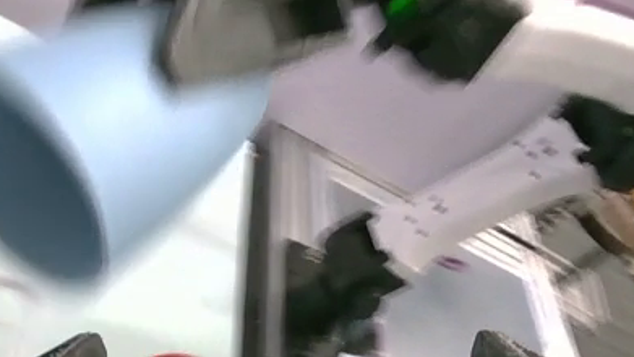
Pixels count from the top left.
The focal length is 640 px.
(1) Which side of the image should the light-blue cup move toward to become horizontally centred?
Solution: right
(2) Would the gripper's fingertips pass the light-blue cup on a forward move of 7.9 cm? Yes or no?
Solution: Yes
